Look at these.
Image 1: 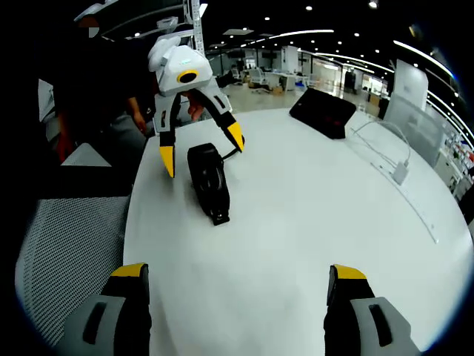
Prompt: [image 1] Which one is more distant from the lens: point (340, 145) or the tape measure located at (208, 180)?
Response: Point (340, 145).

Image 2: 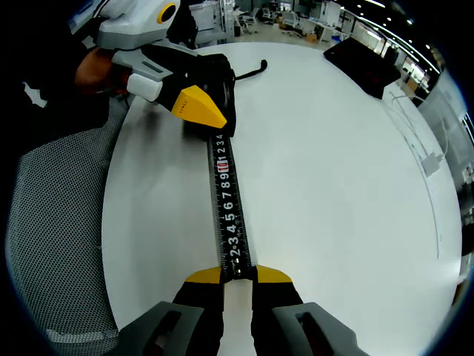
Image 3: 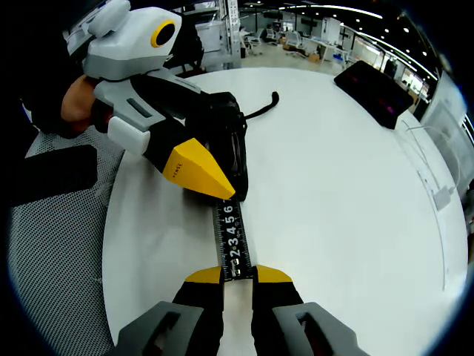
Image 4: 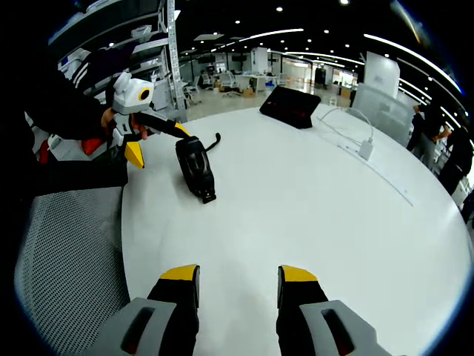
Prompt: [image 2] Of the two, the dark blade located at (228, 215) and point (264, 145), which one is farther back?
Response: Point (264, 145).

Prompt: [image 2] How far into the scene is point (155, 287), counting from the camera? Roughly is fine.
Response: 0.12 m.

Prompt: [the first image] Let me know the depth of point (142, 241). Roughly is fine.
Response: 0.20 m.

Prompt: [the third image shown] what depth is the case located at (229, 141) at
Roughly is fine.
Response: 0.13 m.

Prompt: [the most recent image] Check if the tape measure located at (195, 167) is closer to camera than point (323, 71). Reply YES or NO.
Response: YES.

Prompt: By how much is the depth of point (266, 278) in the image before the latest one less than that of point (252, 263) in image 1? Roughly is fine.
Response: 0.09 m.

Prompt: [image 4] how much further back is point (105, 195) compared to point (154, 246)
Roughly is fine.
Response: 0.06 m.

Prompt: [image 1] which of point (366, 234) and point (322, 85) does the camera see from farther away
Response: Point (322, 85).

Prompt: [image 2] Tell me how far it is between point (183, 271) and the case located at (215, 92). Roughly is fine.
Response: 0.18 m.

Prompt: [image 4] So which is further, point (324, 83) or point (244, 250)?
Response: Point (324, 83).

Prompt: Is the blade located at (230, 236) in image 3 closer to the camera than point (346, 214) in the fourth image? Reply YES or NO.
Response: YES.

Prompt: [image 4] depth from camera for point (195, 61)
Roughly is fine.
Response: 3.78 m.

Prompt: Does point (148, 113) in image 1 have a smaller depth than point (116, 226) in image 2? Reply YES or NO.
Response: NO.

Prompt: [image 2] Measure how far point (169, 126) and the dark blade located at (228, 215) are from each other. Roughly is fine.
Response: 0.15 m.

